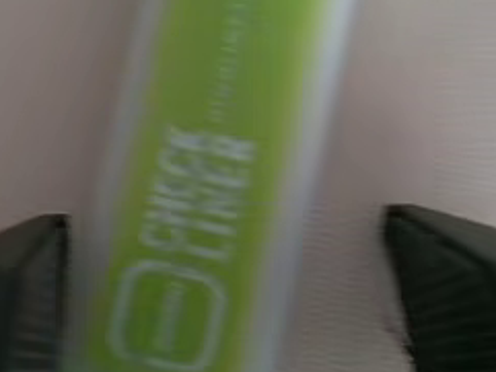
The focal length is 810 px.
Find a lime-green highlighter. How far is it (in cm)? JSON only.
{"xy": [186, 251], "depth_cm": 9.1}
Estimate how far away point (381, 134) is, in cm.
10.2
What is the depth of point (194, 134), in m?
0.092
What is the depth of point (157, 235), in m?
0.091
